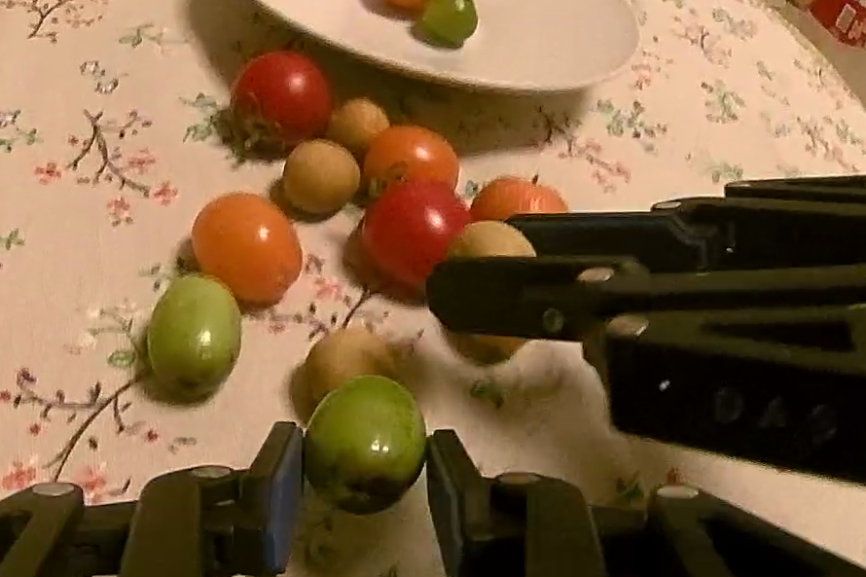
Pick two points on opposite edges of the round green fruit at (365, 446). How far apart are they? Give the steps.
True size ≈ 2.9 cm
Edges: (363, 514), (368, 376)
Size in the image = √((368 − 363)² + (514 − 376)²) = 138 px
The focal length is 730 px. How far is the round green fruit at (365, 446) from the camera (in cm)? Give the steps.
Distance from the camera = focal length × true size ÷ size in the image = 730 × 2.9 ÷ 138 = 15.3 cm
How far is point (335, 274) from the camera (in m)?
0.24
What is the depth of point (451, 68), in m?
0.33
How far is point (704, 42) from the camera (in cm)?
43.6
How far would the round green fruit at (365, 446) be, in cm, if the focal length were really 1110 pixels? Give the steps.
Distance from the camera = focal length × true size ÷ size in the image = 1110 × 2.9 ÷ 138 = 23.3 cm
